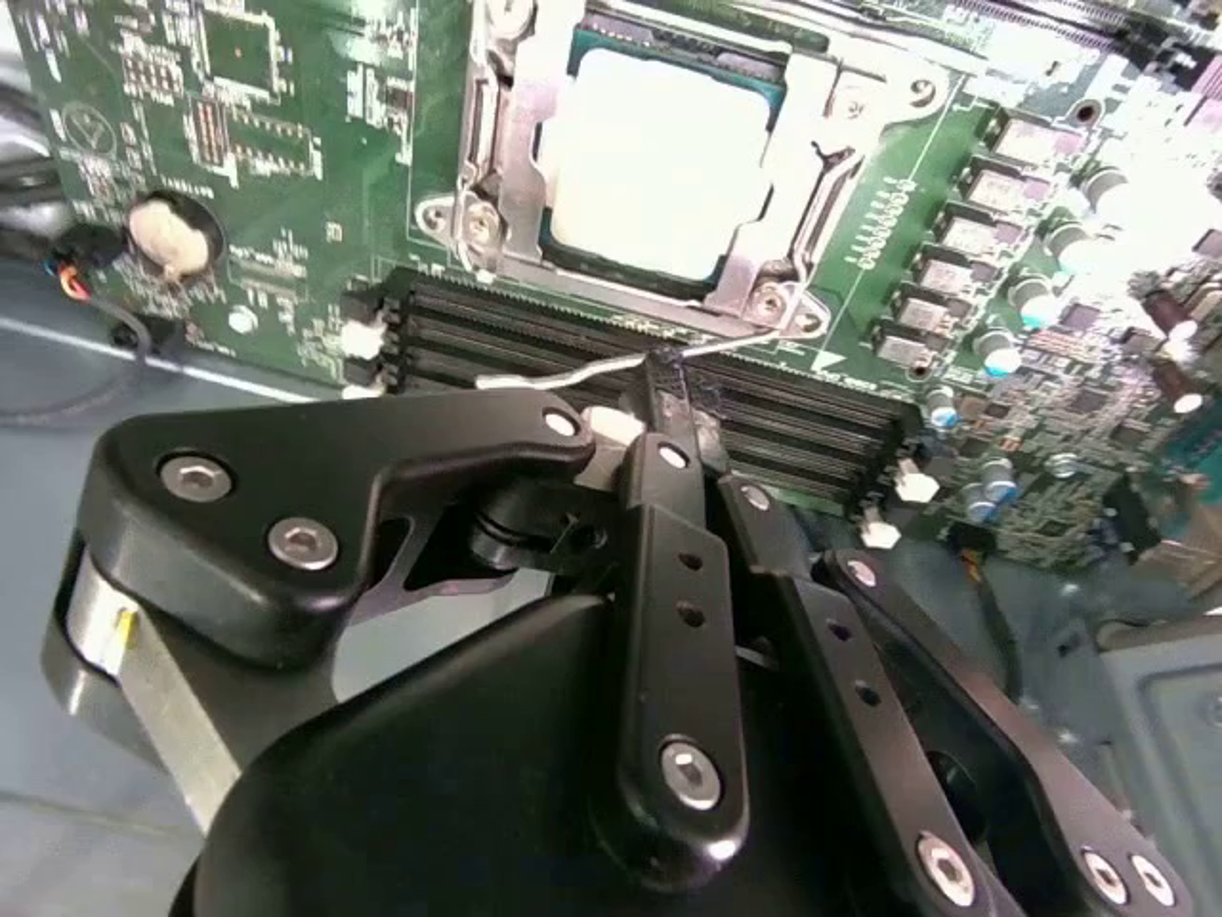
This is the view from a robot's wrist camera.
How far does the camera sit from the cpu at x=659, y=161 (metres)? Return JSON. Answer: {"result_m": 0.157}
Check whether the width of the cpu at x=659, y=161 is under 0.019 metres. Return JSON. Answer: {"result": false}
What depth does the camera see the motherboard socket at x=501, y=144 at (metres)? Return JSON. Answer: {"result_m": 0.161}
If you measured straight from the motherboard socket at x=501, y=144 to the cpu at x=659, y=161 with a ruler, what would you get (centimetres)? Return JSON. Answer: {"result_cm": 3.4}
